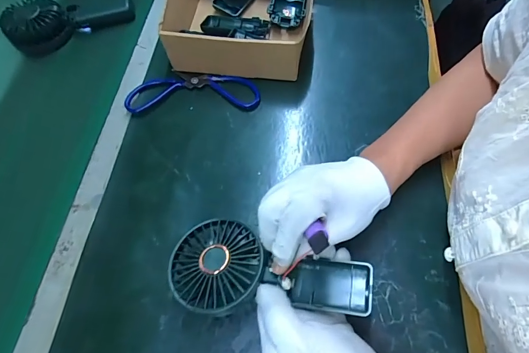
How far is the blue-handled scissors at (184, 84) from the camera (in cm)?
46.1
